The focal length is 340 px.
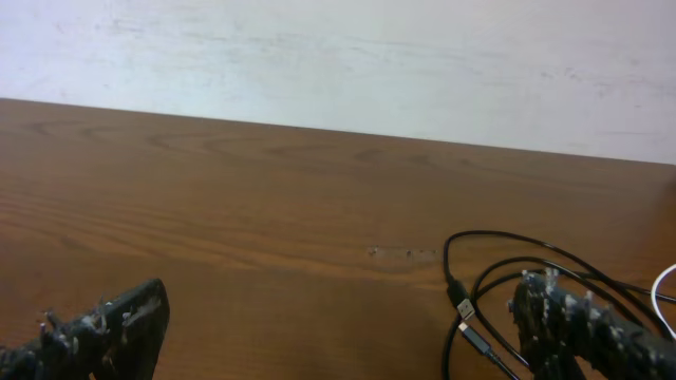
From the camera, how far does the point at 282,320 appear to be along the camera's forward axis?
280 millimetres

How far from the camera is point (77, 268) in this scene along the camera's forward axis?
31.0 centimetres

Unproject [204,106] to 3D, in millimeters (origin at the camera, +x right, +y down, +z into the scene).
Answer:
(-232, -147, 607)

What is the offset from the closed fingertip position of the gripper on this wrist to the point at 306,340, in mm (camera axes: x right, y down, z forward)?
(-22, 84, 171)

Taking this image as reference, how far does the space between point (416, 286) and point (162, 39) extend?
543 mm

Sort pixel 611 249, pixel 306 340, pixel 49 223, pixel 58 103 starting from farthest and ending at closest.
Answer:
pixel 58 103 → pixel 611 249 → pixel 49 223 → pixel 306 340

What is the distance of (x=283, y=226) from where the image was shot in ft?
1.252

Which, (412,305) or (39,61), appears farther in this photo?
(39,61)

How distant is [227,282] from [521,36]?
0.533 metres

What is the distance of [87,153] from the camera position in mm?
486

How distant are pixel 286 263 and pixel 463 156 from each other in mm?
366

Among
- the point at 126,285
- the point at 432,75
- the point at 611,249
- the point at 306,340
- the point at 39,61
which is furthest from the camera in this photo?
the point at 39,61

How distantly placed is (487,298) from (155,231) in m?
0.337

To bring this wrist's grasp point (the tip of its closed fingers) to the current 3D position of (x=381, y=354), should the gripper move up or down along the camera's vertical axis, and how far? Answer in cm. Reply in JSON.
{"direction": "down", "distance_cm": 9.2}

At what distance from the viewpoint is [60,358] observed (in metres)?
0.060

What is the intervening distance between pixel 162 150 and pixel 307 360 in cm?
39.6

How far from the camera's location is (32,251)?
1.060ft

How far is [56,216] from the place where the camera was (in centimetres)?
36.8

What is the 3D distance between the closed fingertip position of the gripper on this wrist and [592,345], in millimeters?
58

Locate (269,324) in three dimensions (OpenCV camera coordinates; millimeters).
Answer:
(-52, 110, 276)

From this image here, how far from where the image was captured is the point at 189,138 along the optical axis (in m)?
0.547

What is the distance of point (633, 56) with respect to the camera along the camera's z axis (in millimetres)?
517

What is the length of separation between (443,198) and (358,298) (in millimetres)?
207

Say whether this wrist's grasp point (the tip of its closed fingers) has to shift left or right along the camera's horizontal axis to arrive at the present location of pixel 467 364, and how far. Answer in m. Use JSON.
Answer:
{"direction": "right", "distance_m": 0.101}

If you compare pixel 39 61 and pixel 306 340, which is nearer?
pixel 306 340

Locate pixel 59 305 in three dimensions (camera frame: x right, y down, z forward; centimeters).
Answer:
(-22.5, 9.6, 27.7)
